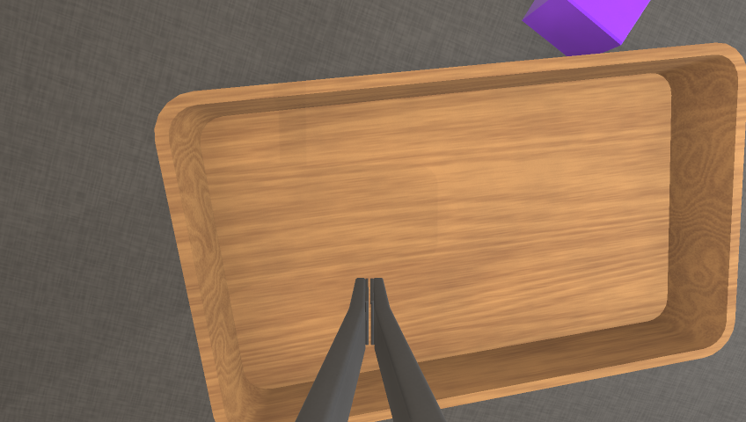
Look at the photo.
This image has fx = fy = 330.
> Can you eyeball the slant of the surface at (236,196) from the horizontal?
0 deg.
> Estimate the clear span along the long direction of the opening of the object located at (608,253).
376 mm.
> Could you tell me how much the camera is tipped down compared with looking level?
80 deg.
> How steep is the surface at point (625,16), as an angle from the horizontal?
0 deg.
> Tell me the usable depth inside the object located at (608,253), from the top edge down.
46 mm.
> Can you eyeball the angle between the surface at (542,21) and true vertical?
0 deg.
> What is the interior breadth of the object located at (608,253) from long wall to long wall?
217 mm.
